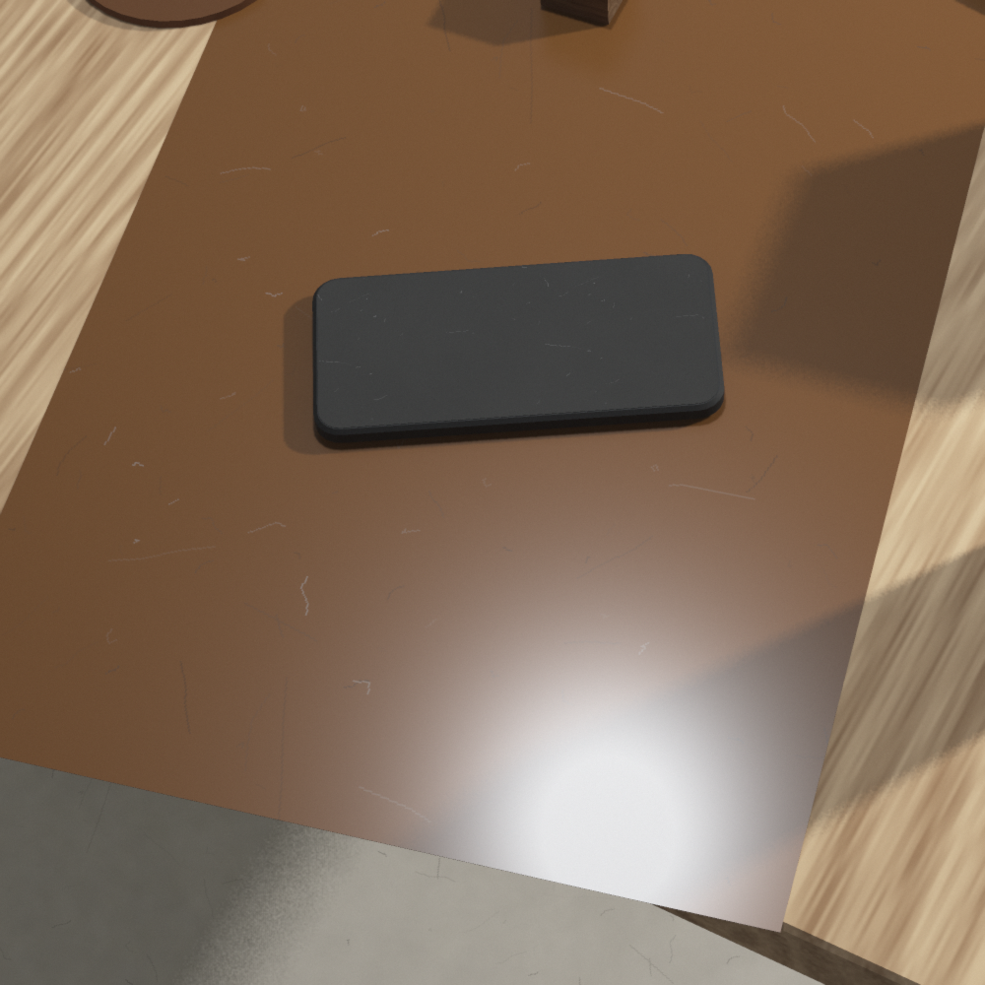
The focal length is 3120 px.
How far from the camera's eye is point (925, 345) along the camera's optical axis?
114.2 cm

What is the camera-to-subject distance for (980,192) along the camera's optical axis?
1181mm

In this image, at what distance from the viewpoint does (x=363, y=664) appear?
108.0 centimetres

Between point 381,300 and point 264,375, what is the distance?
0.052m

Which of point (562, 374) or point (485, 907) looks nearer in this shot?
point (562, 374)

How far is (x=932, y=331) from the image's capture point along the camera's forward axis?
114.5 cm

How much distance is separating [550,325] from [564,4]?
0.534ft

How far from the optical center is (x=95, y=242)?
119.4cm

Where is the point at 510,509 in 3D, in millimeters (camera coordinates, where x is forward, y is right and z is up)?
(1113, 7, -6)

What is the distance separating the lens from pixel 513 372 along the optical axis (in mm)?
1137

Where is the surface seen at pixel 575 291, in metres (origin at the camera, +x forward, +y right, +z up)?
(1.156, 0.031, 0.075)

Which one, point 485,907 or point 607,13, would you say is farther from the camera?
point 485,907

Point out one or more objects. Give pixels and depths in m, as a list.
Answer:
- phone (516, 349): 1.143 m

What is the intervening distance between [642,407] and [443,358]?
0.251 feet

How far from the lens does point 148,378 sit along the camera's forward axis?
45.51 inches

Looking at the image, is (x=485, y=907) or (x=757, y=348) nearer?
(x=757, y=348)

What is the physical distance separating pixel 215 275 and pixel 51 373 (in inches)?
2.89

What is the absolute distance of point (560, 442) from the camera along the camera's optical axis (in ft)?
3.700
